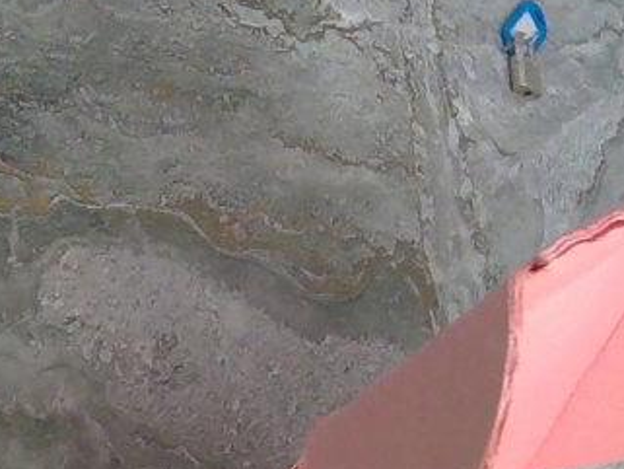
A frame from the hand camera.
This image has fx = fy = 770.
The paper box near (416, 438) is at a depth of 3.0 in.
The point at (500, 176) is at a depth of 14.4 in.
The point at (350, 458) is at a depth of 3.5 in.
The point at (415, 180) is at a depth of 12.6 in.
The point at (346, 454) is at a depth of 3.5 in.
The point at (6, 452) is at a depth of 6.9 in.
